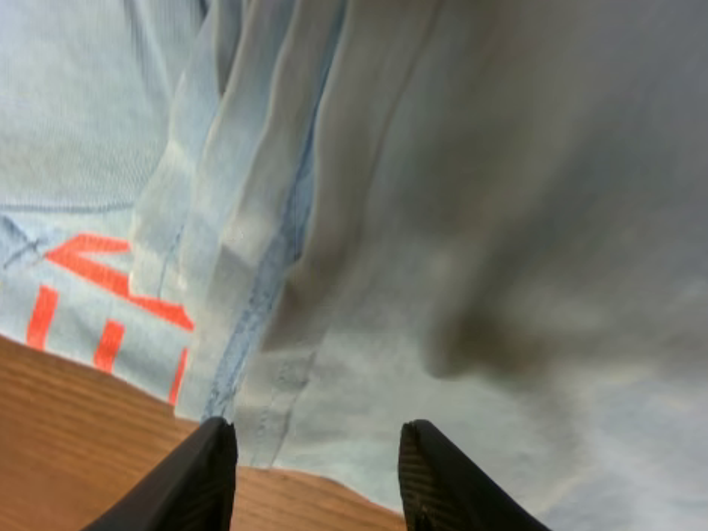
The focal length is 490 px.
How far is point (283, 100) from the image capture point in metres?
0.101

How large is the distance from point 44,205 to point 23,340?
6.0 cm

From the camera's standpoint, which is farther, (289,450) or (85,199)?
(289,450)

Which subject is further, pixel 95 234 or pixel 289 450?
pixel 289 450

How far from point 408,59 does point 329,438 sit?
11.0 cm

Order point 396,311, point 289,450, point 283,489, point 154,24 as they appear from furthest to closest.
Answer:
point 283,489, point 289,450, point 396,311, point 154,24

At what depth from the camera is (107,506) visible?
0.210m

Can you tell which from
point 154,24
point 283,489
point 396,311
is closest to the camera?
point 154,24

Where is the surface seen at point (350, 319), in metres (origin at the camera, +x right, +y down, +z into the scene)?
(-0.001, 0.014, 0.127)

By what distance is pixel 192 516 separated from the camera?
0.219 feet

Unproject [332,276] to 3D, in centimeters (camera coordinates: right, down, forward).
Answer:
(-0.5, 0.3, 12.1)

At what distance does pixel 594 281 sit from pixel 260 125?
82mm

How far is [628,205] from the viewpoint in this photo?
0.351 ft

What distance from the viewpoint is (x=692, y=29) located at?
91 mm

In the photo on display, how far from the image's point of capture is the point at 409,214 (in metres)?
0.113

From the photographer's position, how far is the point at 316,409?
145mm

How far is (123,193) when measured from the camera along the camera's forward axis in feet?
0.385

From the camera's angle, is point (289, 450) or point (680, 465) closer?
point (680, 465)

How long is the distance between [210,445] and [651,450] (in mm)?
117

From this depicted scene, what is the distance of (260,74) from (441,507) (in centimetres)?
8.5

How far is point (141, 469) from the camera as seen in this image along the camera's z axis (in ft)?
0.633

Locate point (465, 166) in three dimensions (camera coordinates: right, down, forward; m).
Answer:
(0.024, -0.021, 0.107)

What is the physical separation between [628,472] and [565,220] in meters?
0.077
